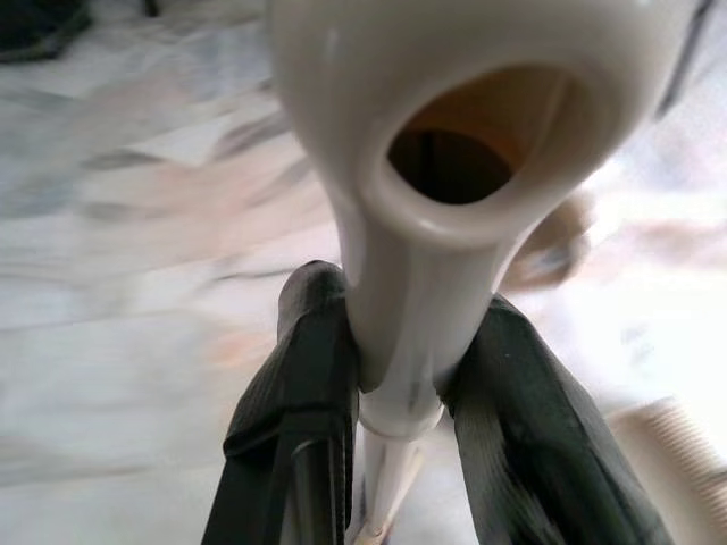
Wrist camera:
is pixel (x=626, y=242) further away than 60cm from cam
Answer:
yes
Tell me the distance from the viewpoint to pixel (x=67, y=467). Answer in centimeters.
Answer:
80.6
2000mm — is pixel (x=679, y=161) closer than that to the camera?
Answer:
yes
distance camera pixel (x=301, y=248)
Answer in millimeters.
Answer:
934
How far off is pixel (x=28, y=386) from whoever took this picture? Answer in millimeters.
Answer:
854
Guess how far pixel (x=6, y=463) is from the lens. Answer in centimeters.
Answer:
81.6
